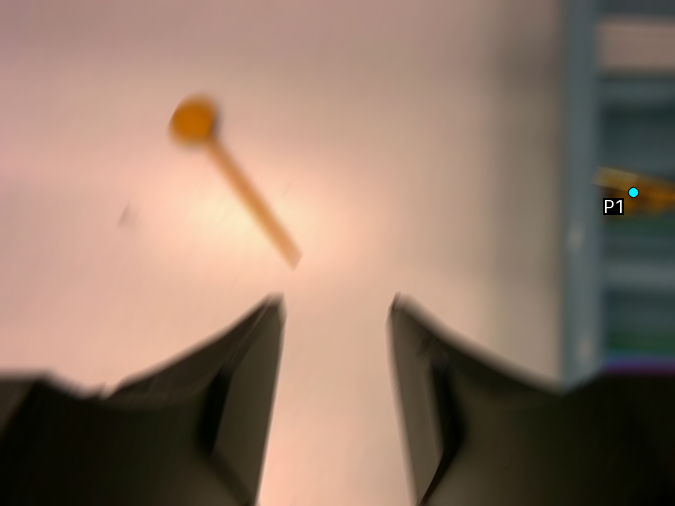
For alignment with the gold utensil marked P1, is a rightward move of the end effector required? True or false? true
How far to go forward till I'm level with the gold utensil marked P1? 14.5 cm or so.
